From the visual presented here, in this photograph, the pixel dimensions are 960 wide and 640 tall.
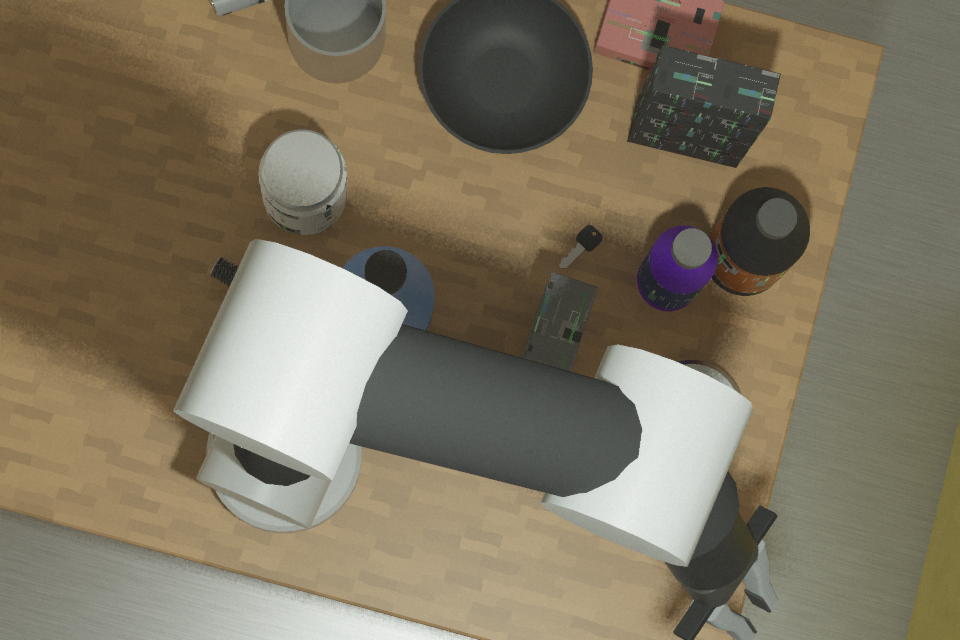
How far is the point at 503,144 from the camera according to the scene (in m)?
2.117

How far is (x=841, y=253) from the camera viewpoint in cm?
301.6

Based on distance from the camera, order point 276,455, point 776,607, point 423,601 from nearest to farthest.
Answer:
point 276,455
point 423,601
point 776,607

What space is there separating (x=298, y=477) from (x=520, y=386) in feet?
1.476

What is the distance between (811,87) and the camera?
7.079 feet

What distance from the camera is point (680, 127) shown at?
205.3 cm

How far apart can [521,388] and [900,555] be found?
1.603 meters

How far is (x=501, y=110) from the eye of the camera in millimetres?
2138

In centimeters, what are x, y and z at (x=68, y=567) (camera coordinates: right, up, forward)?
(-47.1, -28.3, 292.1)

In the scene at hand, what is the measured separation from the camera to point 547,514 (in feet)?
6.872

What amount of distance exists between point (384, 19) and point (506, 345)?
287 mm

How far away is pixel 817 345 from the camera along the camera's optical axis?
2999 mm

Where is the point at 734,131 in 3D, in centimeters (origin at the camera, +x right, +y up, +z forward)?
(20.2, 15.0, 202.5)

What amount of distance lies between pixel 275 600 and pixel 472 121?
960mm

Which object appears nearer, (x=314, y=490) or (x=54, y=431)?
(x=314, y=490)

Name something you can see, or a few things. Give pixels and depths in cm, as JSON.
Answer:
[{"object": "jar", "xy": [303, 182], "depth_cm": 201.7}, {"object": "key", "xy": [583, 244], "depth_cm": 212.5}]

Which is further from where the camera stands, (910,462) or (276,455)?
(910,462)

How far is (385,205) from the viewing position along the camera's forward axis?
212.6 cm
